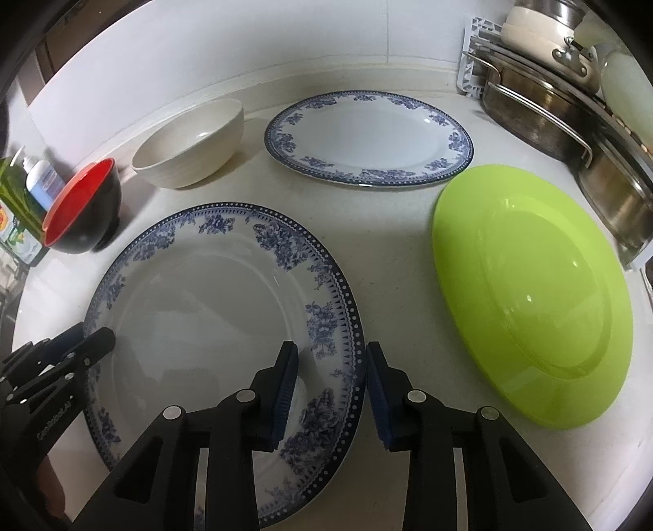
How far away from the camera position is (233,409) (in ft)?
0.222

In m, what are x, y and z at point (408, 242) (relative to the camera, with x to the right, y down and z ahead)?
(0.052, -0.026, 0.159)

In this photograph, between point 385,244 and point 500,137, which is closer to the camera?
point 385,244

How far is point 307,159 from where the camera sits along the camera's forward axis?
0.649 feet

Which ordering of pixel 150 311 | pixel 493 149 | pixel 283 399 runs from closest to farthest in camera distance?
pixel 283 399 → pixel 150 311 → pixel 493 149

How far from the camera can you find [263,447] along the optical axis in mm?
64

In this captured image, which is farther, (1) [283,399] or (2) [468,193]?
(2) [468,193]

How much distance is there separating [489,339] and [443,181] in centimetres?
14.0

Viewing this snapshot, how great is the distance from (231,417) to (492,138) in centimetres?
36.3

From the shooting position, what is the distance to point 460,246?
0.141m

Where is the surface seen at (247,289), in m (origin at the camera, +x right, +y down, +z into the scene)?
(-0.049, 0.005, 0.144)

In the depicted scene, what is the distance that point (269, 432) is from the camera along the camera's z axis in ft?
0.214

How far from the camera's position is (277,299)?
138mm

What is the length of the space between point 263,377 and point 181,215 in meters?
0.143

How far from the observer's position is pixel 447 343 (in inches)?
4.96

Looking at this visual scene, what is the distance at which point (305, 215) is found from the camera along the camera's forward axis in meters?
0.176

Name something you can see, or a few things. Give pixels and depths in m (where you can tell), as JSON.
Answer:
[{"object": "oval blue-rimmed plate", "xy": [367, 139], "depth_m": 0.222}, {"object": "rack", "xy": [470, 67]}, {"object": "lime green plate", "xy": [531, 286], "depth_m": 0.134}]

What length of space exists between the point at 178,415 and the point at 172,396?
0.075 meters
